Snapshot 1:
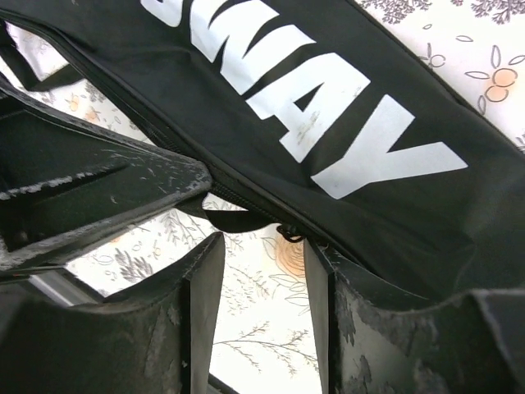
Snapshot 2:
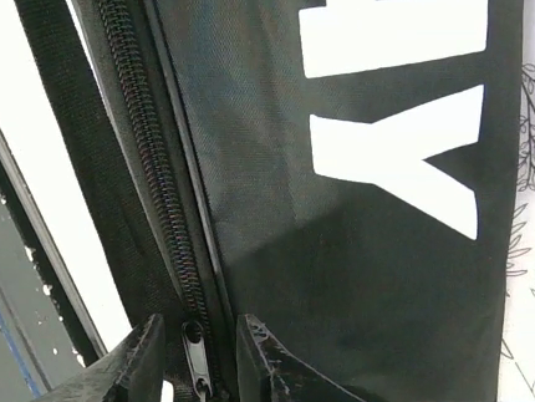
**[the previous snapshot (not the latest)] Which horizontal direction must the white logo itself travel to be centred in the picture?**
left

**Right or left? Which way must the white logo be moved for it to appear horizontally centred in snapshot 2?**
left

